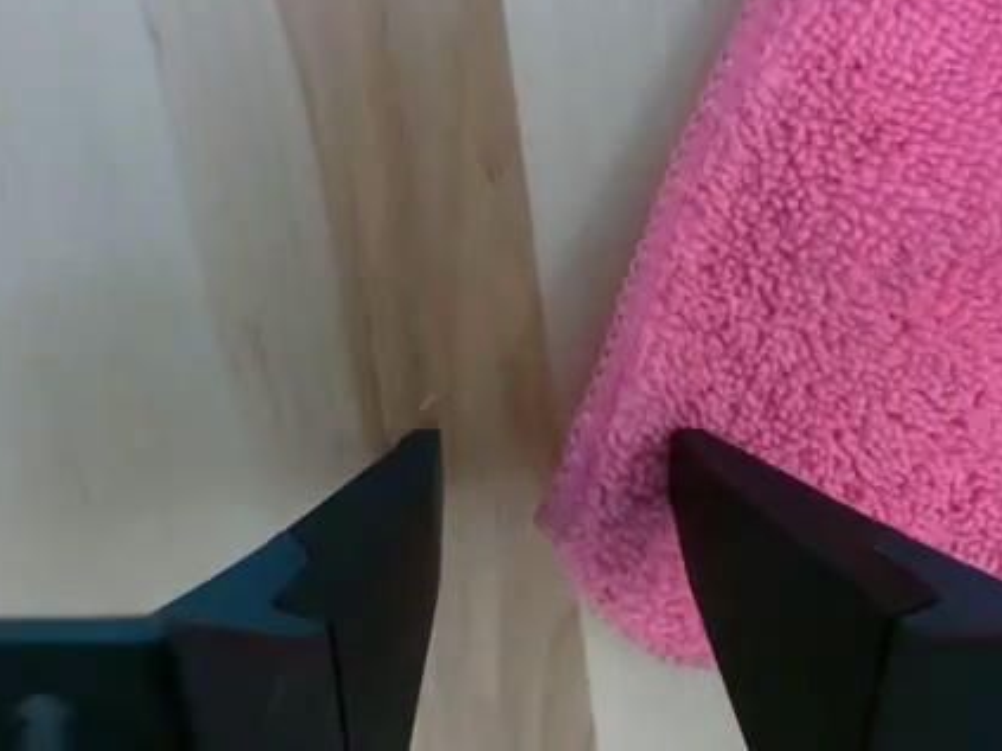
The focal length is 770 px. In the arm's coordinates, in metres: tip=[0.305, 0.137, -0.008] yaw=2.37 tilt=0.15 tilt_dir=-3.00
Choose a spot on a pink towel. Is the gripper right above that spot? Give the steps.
Pink towel: pixel (927, 309)
Spot straight below the gripper: (554, 466)
Offset right in the image ≈ 0.051 m
Offset up in the image ≈ 0.023 m
Image right, in the arm's axes = (cos(yaw), sin(yaw)) = (cos(2.37), sin(2.37)) = (-0.717, 0.697)
Image up, in the arm's axes = (-sin(yaw), cos(yaw)) = (-0.697, -0.717)
Move = offset right × image right + offset up × image up = 0.051 × (-0.717, 0.697) + 0.023 × (-0.697, -0.717) = (-0.053, 0.019) m
New position = tip + move = (0.305, 0.137) + (-0.053, 0.019) = (0.252, 0.156) m
Distance to move = √((-0.053)² + 0.019²) = 0.056 m
Lined up (within 0.02 m)? 0.056 ≥ 0.02, so no
